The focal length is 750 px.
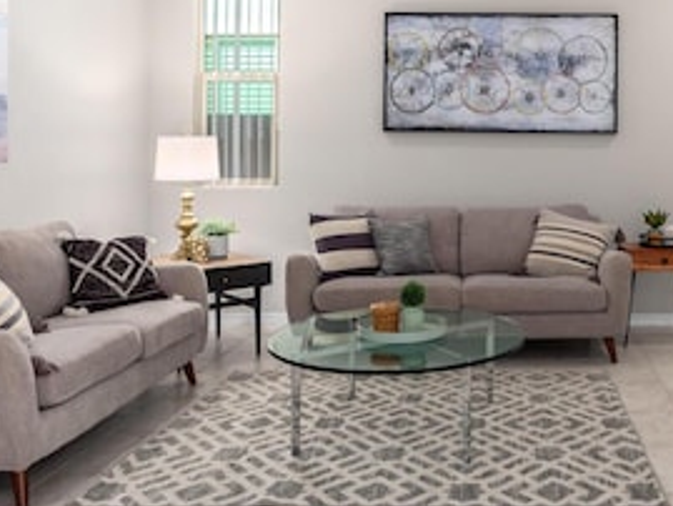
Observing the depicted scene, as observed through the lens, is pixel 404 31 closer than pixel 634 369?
No

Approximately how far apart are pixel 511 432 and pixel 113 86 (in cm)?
358

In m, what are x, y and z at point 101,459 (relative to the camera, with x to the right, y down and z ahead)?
(-0.93, 0.83, 3.61)

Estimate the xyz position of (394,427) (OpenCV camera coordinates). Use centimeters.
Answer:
(30, 80, 366)

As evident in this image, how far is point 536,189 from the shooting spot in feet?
17.4

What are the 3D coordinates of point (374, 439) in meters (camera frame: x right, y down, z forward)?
(0.20, 0.82, 3.53)

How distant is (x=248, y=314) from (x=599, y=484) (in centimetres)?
359

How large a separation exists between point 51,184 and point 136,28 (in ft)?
4.78

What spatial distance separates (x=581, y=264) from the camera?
4.61 meters

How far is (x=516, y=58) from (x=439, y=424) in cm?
278

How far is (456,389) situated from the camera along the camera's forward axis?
4.18m

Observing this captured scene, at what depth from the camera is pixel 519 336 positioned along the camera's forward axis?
11.3 feet

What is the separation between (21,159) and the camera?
15.0 feet

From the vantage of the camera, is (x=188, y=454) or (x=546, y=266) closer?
(x=188, y=454)

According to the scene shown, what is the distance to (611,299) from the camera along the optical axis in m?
4.36

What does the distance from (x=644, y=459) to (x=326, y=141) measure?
3.34m

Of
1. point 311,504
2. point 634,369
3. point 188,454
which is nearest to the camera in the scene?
point 311,504

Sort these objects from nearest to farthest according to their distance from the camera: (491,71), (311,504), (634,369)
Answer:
(311,504)
(634,369)
(491,71)

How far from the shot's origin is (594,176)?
17.0 feet

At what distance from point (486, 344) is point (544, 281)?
139cm

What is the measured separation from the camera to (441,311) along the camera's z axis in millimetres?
3995

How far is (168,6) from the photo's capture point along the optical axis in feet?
19.0

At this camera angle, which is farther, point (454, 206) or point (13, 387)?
point (454, 206)
